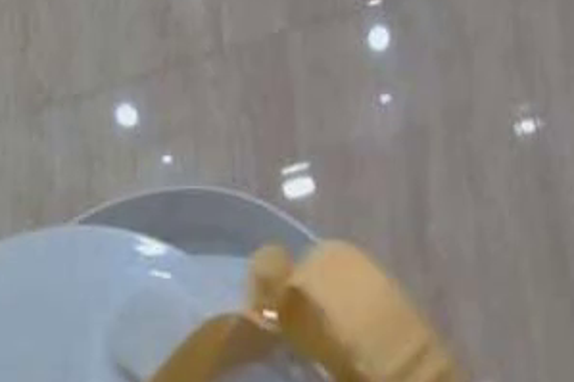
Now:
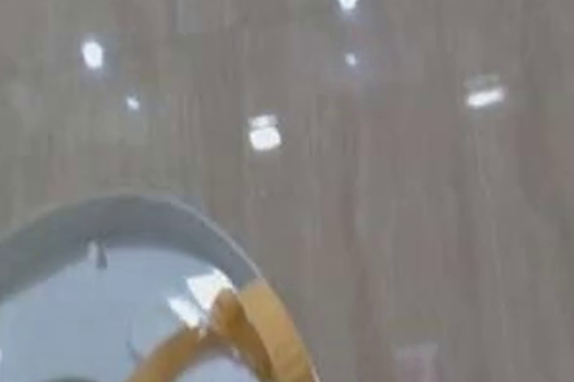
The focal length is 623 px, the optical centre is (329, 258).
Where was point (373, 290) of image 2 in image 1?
[452, 307]
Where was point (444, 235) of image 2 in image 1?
[531, 239]
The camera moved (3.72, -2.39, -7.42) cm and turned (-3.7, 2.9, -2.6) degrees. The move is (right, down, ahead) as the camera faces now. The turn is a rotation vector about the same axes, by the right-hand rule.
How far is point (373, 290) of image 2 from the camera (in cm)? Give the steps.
In image 1: (452, 307)
Lens distortion: small, but non-square pixels can throw off triangulation
Depth by eye ≈ 65.0 cm
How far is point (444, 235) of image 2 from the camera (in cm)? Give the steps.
In image 1: (531, 239)
Lens distortion: small
Corrected for the turn = (531, 239) rotated by (3.7, -2.9, 2.6) degrees = (499, 208)
Shift in x = 499 - 444 = 55 px
Pixels from centre = 499 - 329 = 170 px
Depth = (focal length × move right - pixels from centre × move ahead) / shift = (623 × 3.72 - 170 × (-7.42)) / 55 = (2317.56 - (-1261.4)) / 55 = 3578.96 / 55 = 65.1 cm
